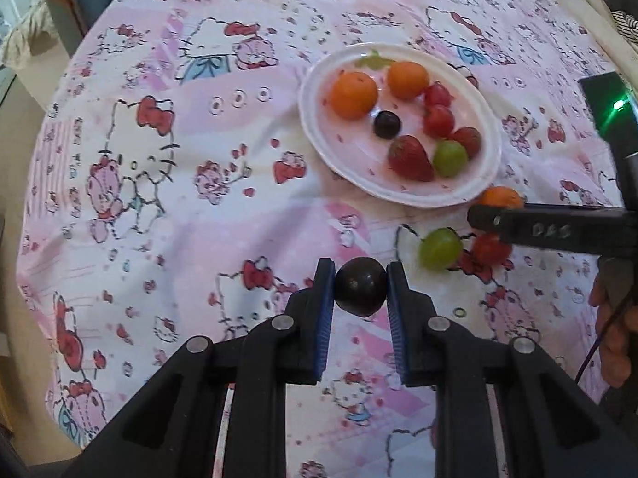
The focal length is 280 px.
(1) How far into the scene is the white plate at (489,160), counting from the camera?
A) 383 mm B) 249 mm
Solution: B
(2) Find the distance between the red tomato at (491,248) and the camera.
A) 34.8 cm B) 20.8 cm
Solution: B
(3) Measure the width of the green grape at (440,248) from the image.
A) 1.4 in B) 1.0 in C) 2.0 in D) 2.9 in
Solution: A
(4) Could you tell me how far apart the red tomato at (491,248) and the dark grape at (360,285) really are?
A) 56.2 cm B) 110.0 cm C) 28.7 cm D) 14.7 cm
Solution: D
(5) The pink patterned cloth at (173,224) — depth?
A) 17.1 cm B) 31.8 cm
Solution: A
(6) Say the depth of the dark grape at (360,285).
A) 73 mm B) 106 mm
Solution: B
